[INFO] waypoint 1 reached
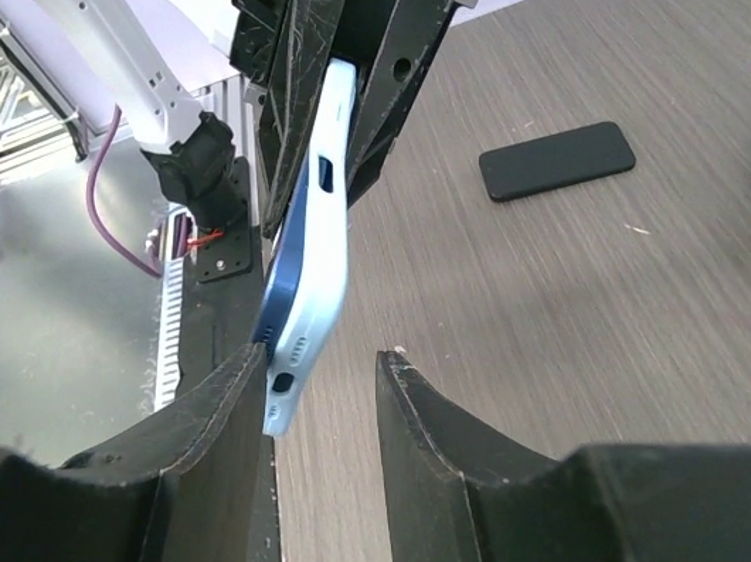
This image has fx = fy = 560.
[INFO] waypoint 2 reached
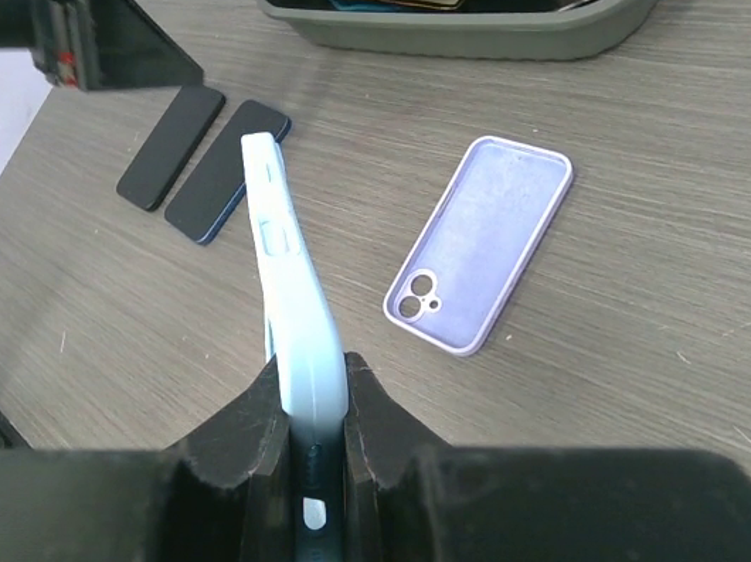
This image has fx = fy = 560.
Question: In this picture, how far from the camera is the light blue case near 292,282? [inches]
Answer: 4.6 in

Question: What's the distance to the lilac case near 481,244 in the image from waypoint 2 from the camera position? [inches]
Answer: 15.0 in

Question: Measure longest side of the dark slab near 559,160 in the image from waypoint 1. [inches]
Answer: 5.8 in

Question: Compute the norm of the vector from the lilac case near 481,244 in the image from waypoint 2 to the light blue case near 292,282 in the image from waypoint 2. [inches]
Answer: 11.3 in

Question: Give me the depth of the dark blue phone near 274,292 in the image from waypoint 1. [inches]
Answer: 5.7 in

